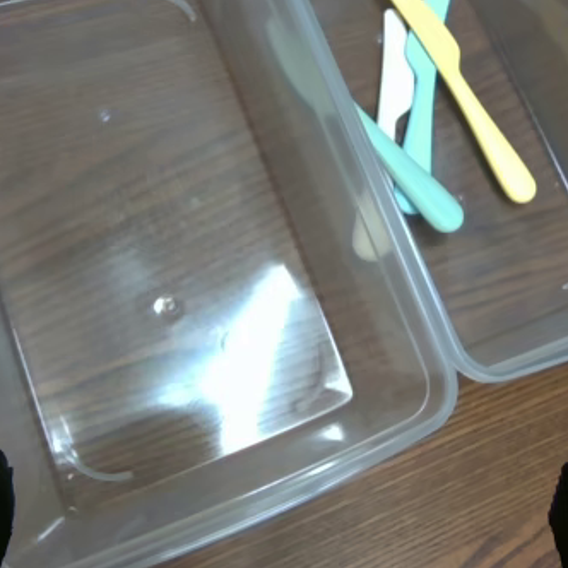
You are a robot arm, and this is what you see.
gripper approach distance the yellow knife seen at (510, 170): 26.7 centimeters
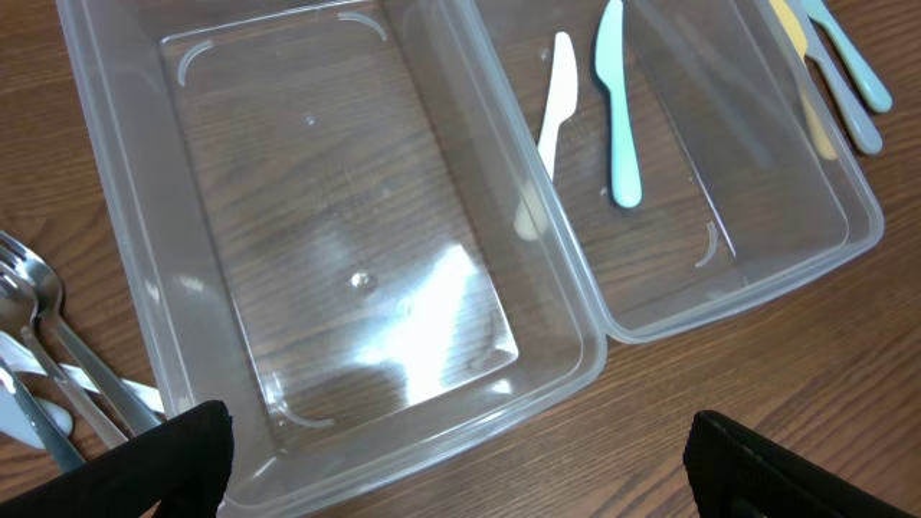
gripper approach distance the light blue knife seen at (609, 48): 33.3 centimeters
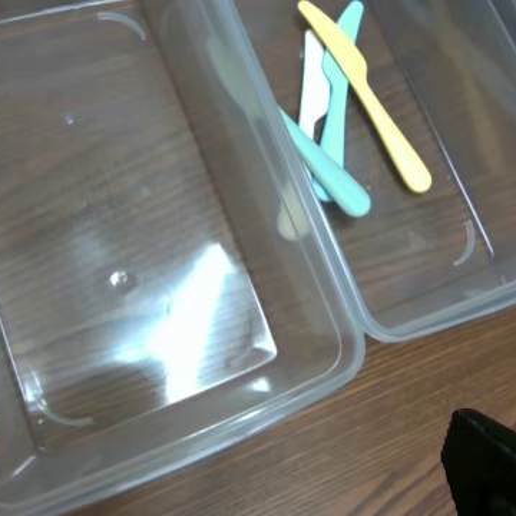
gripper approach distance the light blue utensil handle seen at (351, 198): 24.3 centimeters
